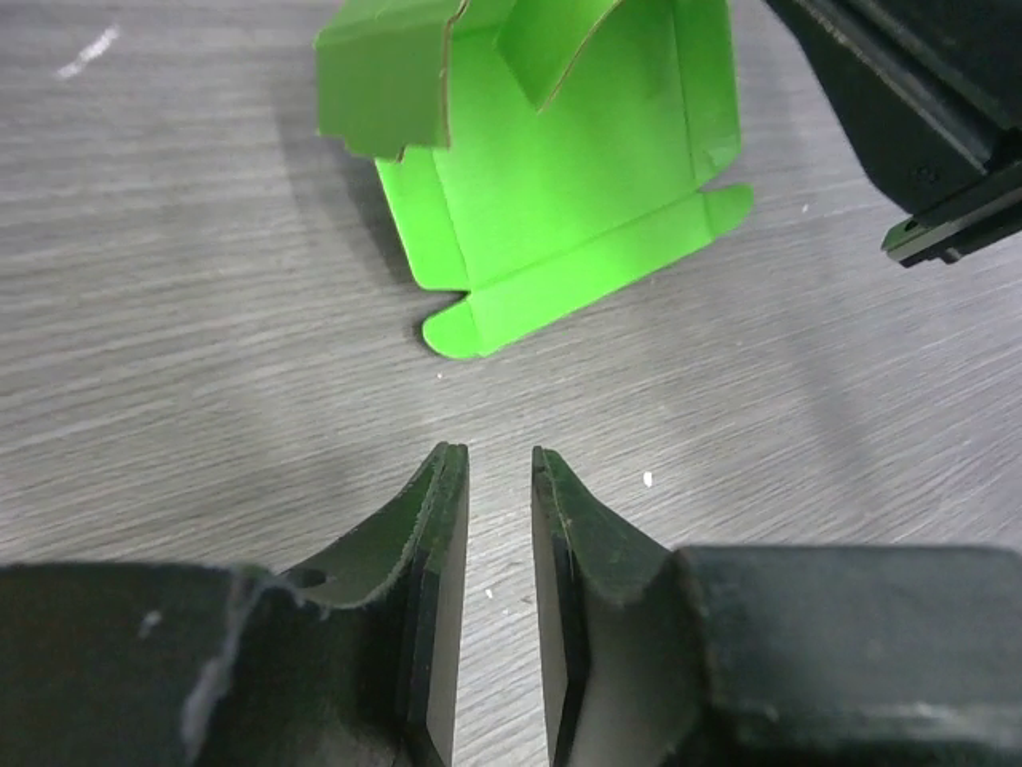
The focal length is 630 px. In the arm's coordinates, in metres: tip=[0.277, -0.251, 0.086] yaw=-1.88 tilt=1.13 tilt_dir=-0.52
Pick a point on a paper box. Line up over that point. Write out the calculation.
Paper box: pixel (545, 136)
Going straight down, the gripper lands at: (411, 480)
Gap right in the picture ≈ 0.033 m
Gap up in the picture ≈ 0.119 m
Picture right, in the arm's axes = (cos(yaw), sin(yaw)) = (cos(-1.88), sin(-1.88)) = (-0.304, -0.953)
Picture up, in the arm's axes = (-sin(yaw), cos(yaw)) = (0.953, -0.304)
Move = gap right × picture right + gap up × picture up = 0.033 × (-0.304, -0.953) + 0.119 × (0.953, -0.304) = (0.103, -0.068) m
New position = tip + move = (0.277, -0.251) + (0.103, -0.068) = (0.380, -0.319) m
Distance to move = √(0.103² + (-0.068)²) = 0.123 m
Lined up before the move (within 0.02 m)? 0.123 ≥ 0.02, so no
